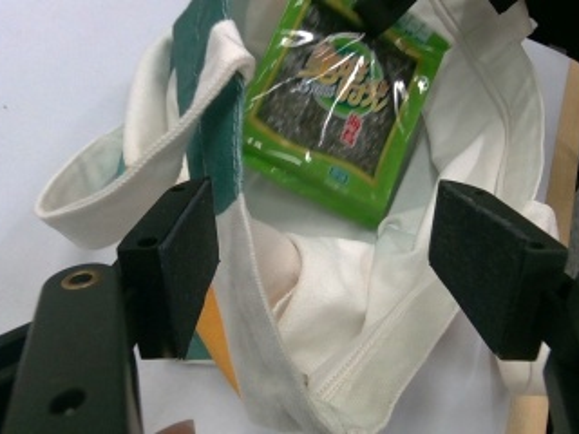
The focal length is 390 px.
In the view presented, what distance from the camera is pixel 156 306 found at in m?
0.076

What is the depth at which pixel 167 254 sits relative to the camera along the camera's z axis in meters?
0.075

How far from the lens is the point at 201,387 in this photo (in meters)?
0.200

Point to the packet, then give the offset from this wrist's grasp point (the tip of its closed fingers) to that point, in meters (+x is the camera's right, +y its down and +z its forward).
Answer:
[341,100], offset (0.024, -0.066, 0.130)

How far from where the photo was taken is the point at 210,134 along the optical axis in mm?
130

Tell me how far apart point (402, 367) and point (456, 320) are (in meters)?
0.128

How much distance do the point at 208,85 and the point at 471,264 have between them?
0.091 meters

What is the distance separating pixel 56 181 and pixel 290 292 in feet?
0.441

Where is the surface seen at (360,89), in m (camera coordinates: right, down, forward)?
(0.044, -0.079, 0.242)

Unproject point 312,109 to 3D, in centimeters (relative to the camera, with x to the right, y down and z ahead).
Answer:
(1.4, -6.4, 23.4)

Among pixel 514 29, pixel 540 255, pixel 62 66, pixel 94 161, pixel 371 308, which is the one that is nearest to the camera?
pixel 540 255

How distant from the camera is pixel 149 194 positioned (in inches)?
5.22

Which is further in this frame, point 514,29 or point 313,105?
point 514,29

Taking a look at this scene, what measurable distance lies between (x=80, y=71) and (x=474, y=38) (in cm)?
29.2

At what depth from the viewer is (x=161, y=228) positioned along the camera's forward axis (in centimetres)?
8.0

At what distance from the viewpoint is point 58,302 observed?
67 mm

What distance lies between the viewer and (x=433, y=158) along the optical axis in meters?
0.267

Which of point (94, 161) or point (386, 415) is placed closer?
point (386, 415)
